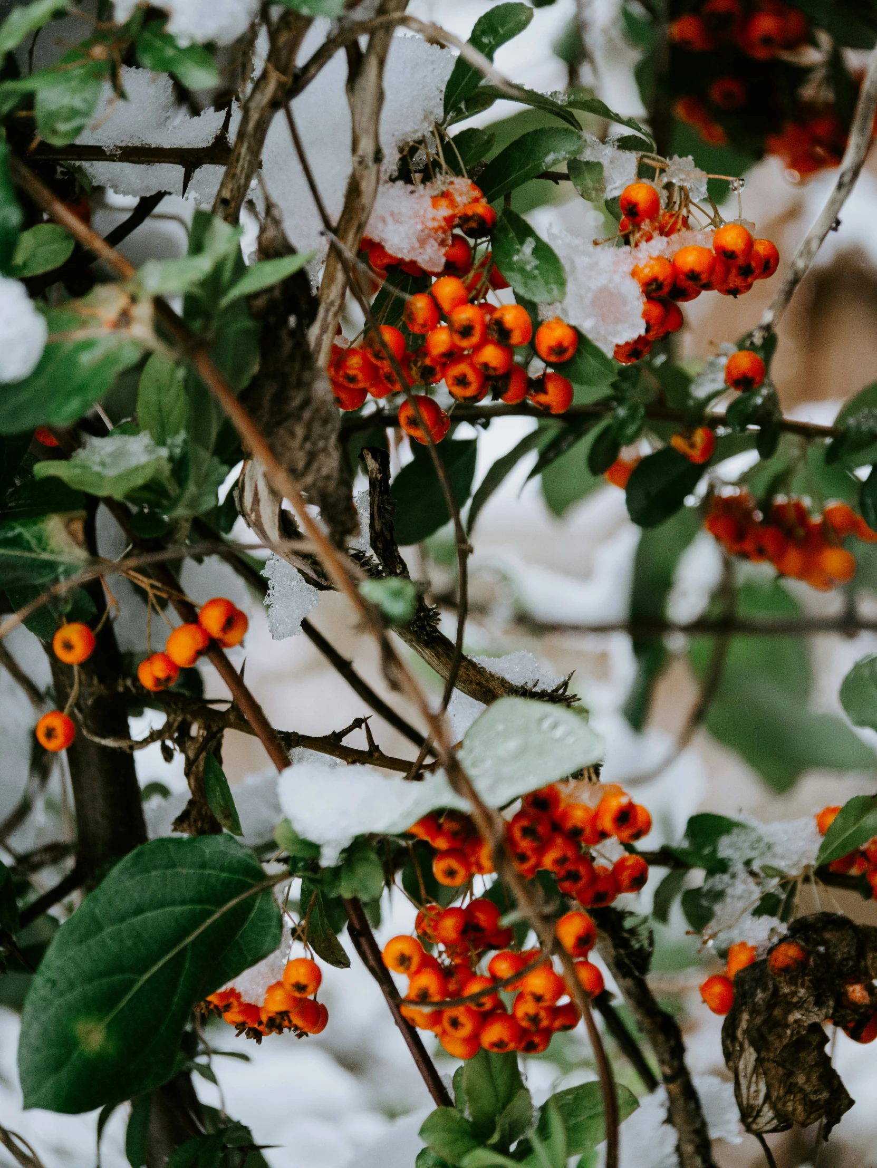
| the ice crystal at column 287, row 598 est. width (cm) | 1.0 |
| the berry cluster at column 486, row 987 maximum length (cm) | 3.8 |
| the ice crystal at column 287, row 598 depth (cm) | 27.8 |
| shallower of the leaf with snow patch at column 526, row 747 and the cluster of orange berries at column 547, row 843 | leaf with snow patch |
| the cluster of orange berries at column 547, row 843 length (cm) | 4.2 |
